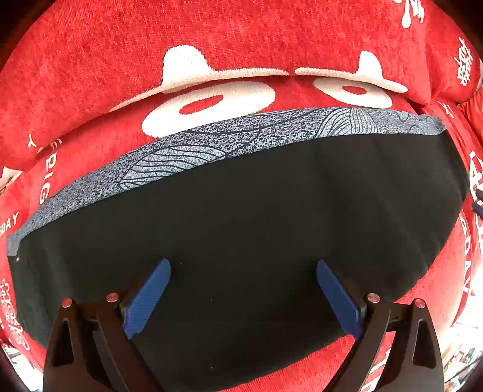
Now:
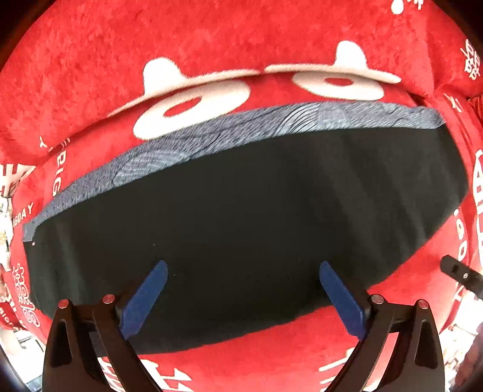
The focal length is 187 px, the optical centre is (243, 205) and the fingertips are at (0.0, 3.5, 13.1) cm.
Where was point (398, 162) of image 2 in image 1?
[413, 166]
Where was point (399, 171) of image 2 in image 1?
[416, 173]
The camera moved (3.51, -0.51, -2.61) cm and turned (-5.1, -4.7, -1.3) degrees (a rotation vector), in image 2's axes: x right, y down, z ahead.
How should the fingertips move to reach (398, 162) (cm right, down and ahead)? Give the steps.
Same point in image 1: (413, 166)
Lens distortion: too large to triangulate
Depth ≈ 14.0 cm
Right of the camera ≈ 16.2 cm
Down from the camera ≈ -4.4 cm
From the fingertips = (right, down, depth) - fingertips = (16.2, -4.4, 14.0) - (0.0, 3.5, 13.1) = (16.2, -7.9, 0.9) cm
Would closing now pinch that exact spot? no
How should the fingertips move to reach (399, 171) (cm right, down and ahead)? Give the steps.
Same point in image 1: (416, 173)
Lens distortion: too large to triangulate
Depth ≈ 13.9 cm
Right of the camera ≈ 16.1 cm
Down from the camera ≈ -3.5 cm
From the fingertips = (right, down, depth) - fingertips = (16.1, -3.5, 13.9) - (0.0, 3.5, 13.1) = (16.1, -7.0, 0.8) cm
Would closing now pinch that exact spot? no
